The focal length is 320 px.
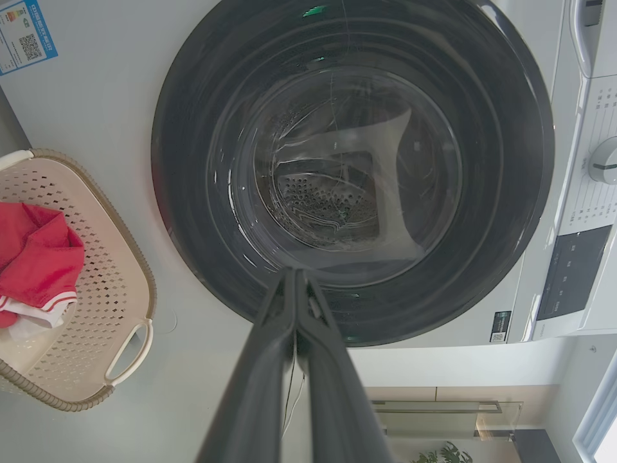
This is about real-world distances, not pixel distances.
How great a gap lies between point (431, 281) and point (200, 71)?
36.9 centimetres

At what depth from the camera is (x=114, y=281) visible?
45.4cm

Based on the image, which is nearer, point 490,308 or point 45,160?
point 45,160

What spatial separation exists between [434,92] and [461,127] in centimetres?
5.1

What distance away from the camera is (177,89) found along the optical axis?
32.4 cm

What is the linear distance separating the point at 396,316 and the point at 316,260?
13.4 centimetres

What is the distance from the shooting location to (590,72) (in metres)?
0.29

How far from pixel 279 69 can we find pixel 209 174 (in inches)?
5.67

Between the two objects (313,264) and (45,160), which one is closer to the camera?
(45,160)

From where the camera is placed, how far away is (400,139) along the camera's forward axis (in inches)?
15.04

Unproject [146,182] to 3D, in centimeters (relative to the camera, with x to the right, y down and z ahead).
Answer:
(-21.4, -6.4, 40.6)

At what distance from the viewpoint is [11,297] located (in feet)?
0.96

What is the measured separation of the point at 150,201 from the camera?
0.42 metres

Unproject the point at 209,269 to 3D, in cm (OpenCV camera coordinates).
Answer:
(-13.1, 5.1, 41.7)

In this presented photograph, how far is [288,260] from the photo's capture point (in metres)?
0.46

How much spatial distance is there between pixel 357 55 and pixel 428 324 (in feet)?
1.12

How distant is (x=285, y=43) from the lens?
31.0cm

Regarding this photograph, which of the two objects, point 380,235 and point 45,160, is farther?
point 380,235

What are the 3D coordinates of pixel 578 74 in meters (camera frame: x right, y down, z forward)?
(0.261, -0.152, 0.295)

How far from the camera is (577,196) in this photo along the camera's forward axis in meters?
0.35

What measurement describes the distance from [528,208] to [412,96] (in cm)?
17.9
